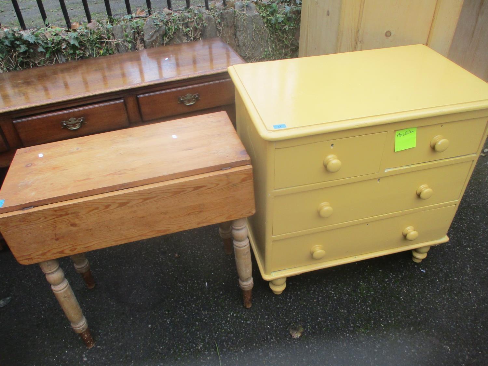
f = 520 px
**Question:** What's the span of the yellow drawer @ (368,198) along its longest direction?
**Answer:** About 2.6 feet.

**Question:** What is the depth value of the yellow drawer @ (368,198)?
**Answer:** About 6.8 feet.

